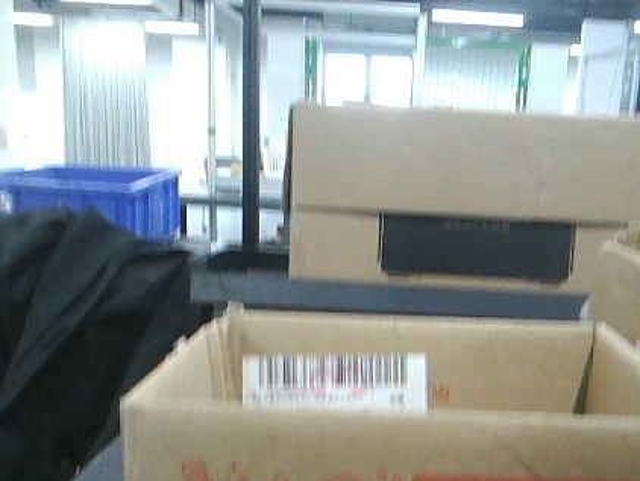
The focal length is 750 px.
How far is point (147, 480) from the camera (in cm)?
25.6
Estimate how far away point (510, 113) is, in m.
0.870
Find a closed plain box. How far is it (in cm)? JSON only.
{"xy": [475, 169], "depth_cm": 87.8}
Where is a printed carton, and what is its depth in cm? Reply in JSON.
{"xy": [231, 440], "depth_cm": 25.3}
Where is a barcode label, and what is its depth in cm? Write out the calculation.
Pixel: (334, 380)
Edge pixels: (244, 381), (426, 381)
Apparent size = 426 - 244 = 182 px
Actual size: about 9.6 cm
Distance from the camera = focal length * actual size / apparent size = 750 * 9.6 / 182 = 39.6 cm
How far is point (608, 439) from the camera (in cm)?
25.4
